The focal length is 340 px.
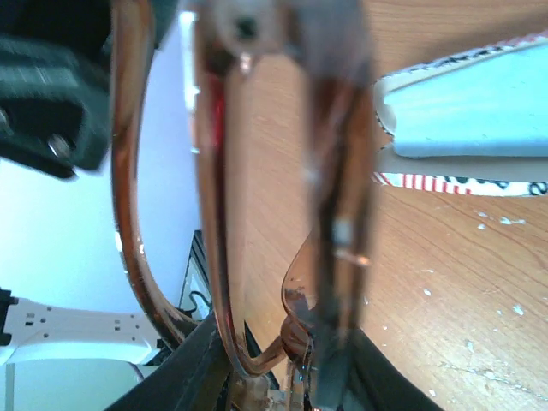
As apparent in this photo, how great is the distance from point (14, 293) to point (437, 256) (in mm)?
809

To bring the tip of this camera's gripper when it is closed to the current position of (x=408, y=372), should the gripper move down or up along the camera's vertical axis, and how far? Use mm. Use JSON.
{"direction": "down", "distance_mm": 114}

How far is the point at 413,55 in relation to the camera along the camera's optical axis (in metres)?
0.31

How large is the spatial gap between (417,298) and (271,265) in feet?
0.82

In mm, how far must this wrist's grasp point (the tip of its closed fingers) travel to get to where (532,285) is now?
206

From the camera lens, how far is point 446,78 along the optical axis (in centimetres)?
23.6

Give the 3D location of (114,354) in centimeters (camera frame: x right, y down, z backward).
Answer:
(-22.0, 20.8, -45.8)

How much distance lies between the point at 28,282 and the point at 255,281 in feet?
1.68

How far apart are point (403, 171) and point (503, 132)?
0.07 meters

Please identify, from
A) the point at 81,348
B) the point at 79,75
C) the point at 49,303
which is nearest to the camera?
the point at 79,75

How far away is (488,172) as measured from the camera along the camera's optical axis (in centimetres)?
20.5

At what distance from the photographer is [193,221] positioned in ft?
2.69

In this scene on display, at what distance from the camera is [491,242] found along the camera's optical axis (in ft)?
0.78

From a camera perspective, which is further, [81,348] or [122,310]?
[122,310]

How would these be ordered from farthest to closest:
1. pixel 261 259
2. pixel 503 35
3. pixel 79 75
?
pixel 261 259 > pixel 503 35 > pixel 79 75

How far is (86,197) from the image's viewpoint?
0.69m

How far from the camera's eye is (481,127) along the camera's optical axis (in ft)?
0.77

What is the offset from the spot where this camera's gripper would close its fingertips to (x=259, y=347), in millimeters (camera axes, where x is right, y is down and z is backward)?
(-23, 190, -423)

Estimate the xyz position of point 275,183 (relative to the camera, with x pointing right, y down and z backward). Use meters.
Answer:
(0.002, -0.031, -0.511)

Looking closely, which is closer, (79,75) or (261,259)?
(79,75)

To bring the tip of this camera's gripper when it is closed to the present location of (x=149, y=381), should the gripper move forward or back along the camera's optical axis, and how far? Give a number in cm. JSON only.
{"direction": "back", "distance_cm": 4.0}

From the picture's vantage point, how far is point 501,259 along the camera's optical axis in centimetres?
23.2

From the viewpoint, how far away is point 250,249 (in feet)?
1.87

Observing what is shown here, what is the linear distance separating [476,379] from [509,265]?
0.09 meters

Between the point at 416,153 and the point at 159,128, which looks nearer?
the point at 416,153

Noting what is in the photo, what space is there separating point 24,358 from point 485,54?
1.752 ft

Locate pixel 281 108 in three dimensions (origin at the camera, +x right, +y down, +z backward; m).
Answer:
(0.011, -0.145, -0.510)
